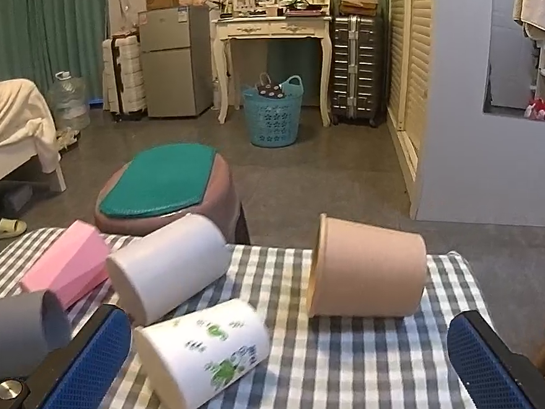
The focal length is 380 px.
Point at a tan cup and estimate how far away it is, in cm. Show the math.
Pixel: (368, 269)
Endpoints: (359, 317), (378, 227)
Size in pixels = sqrt((378 - 359)^2 + (317 - 227)^2) = 92 px
Real size: about 7.5 cm
Distance from the camera = focal length * real size / size in pixels = 380 * 7.5 / 92 = 31.0 cm
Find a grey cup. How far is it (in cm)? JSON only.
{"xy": [5, 333], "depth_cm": 21.9}
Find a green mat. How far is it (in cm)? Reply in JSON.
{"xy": [161, 186], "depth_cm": 66.0}
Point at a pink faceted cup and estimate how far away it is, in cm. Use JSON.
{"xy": [67, 263], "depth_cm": 31.6}
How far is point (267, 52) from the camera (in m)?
2.545
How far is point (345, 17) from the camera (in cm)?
212.8
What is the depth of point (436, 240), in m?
1.310
